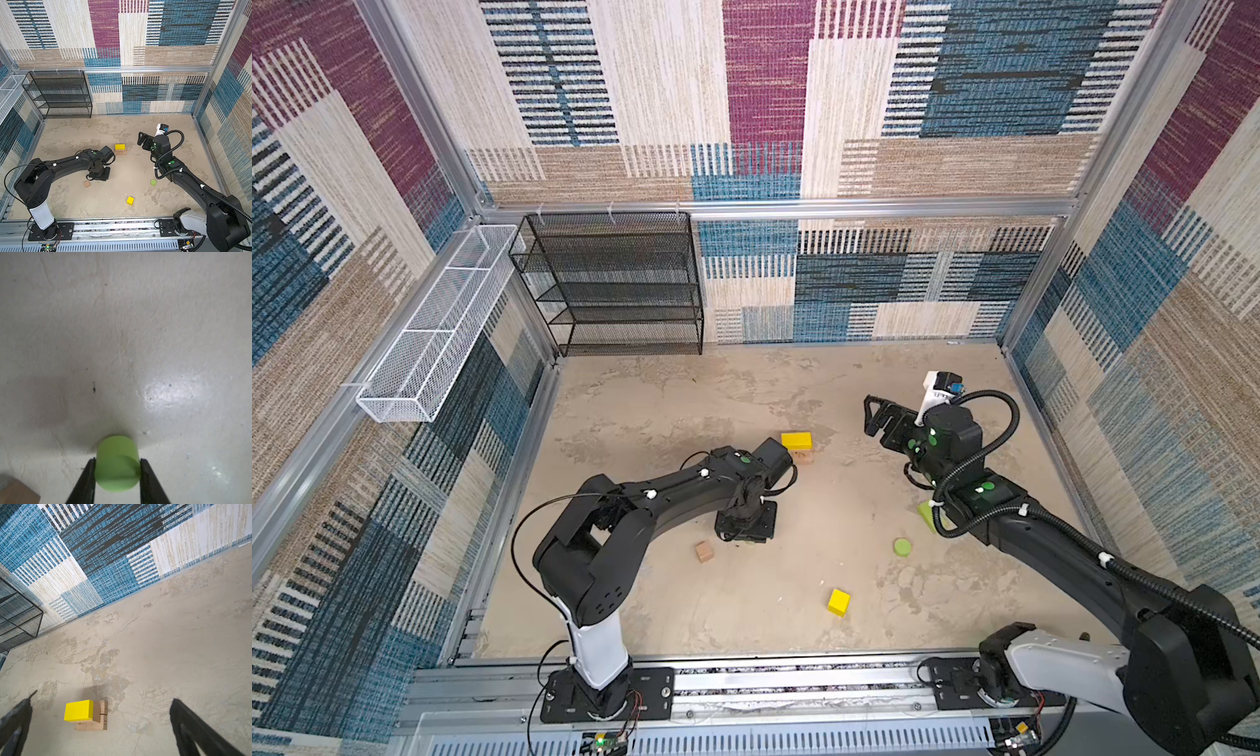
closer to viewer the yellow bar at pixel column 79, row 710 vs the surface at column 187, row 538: The yellow bar at pixel column 79, row 710.
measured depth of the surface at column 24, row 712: 7.7cm.
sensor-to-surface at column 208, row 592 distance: 37.6cm.
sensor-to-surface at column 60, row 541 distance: 37.5cm.
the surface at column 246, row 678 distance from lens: 26.2cm.
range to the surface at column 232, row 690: 26.0cm.
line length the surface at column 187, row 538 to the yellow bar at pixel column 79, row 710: 48.4cm.
